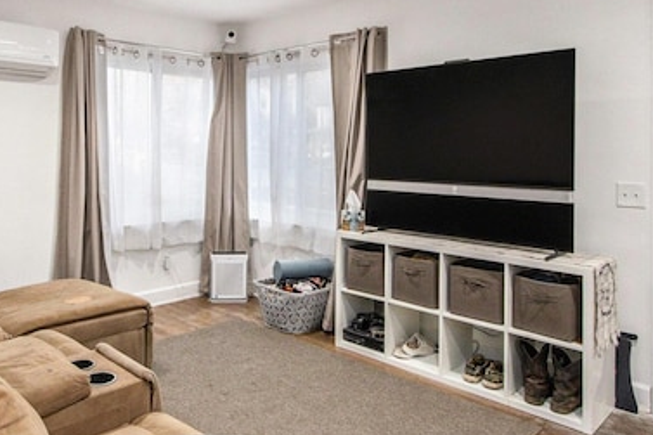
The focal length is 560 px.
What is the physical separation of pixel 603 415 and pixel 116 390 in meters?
2.46

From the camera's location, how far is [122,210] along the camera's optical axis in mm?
4372

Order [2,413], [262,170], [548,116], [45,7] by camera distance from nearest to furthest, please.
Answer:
[2,413] < [548,116] < [45,7] < [262,170]

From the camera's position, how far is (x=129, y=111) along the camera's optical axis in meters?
4.35

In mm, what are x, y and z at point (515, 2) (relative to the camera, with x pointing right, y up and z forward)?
(1111, 1297, 3475)

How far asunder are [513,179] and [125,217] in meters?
2.92

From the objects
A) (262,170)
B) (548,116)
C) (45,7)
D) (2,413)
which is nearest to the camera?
(2,413)

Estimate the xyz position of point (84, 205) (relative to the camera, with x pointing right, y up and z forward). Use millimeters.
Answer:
(-1839, 88, 4002)

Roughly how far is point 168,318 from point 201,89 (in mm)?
2029

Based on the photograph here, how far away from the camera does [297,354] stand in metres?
3.77

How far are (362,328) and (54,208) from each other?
7.89ft

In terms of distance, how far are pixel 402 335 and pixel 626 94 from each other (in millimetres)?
1887

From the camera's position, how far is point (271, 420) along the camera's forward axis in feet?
9.31

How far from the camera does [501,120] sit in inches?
131

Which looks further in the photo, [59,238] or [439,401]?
[59,238]

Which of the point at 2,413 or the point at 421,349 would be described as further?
the point at 421,349

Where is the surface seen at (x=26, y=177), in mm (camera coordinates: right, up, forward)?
(-2161, 282, 3733)

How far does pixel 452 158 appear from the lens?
3.52 meters

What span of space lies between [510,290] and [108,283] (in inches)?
112

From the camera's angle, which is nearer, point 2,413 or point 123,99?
point 2,413

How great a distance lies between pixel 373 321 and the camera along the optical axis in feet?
13.1

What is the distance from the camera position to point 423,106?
11.8 ft

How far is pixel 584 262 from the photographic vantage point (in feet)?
10.0
